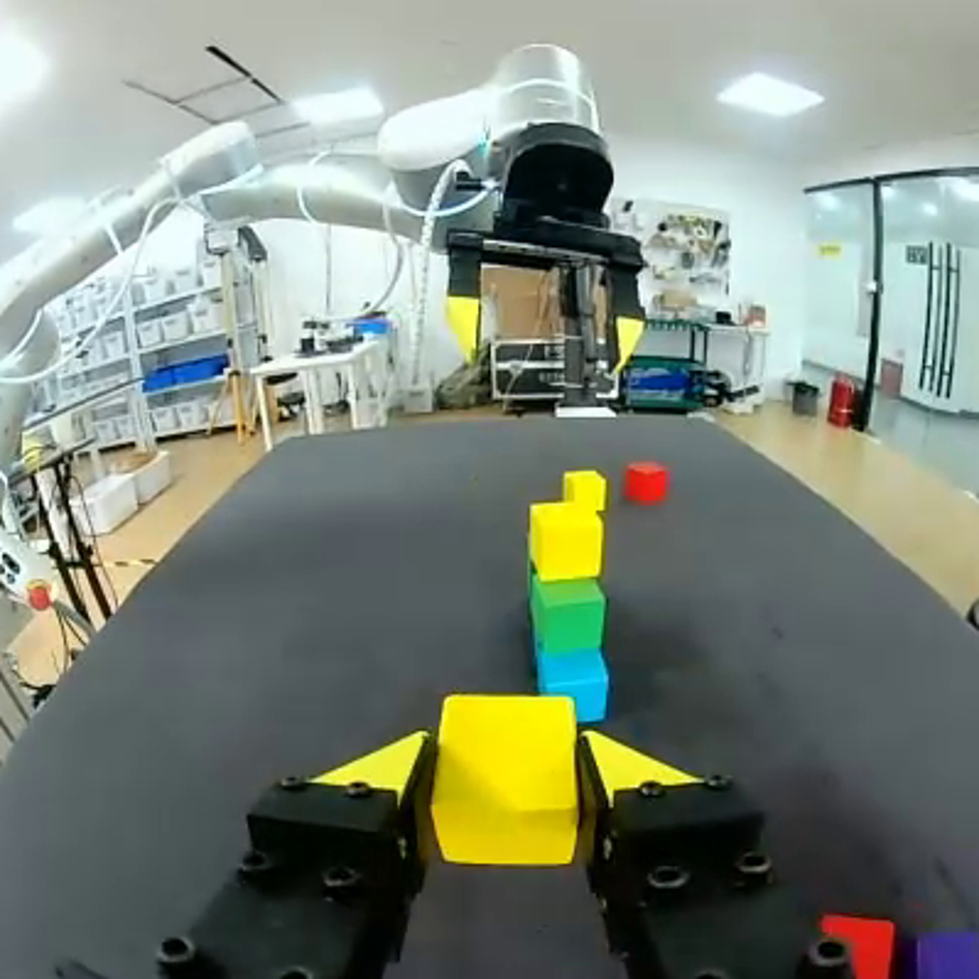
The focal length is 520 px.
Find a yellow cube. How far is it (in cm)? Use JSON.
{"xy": [565, 531], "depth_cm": 24.9}
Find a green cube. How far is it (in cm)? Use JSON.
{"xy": [565, 607], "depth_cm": 24.1}
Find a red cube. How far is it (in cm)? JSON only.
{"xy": [646, 482], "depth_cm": 48.7}
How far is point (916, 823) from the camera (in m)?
0.166
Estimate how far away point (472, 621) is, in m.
0.327
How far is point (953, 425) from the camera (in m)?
2.866
